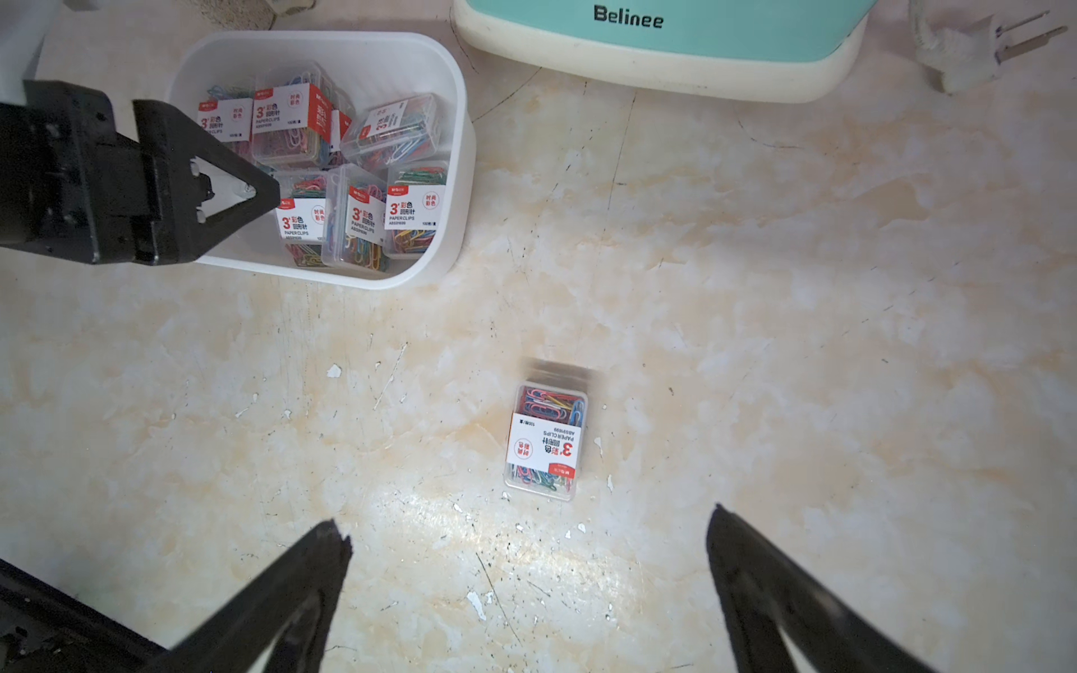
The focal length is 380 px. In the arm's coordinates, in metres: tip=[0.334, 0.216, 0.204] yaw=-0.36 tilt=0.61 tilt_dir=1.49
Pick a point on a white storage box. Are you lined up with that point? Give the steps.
White storage box: pixel (383, 66)
Where the gripper would land, going straight down: (573, 435)
Offset right in the image ~ -0.139 m
Offset up in the image ~ 0.250 m
Image right, in the arm's axes = (cos(yaw), sin(yaw)) = (cos(-0.36), sin(-0.36)) = (0.936, -0.352)
Image up, in the arm's axes = (-sin(yaw), cos(yaw)) = (0.352, 0.936)
Move = offset right * image right + offset up * image up = -0.139 * (0.936, -0.352) + 0.250 * (0.352, 0.936) = (-0.042, 0.283) m
Goal = tip + move = (0.334, 0.216) + (-0.042, 0.283) = (0.292, 0.499) m
Length of the move = sqrt((-0.042)**2 + 0.283**2) = 0.286 m
Lined up (within 0.02 m)? 0.286 >= 0.02, so no
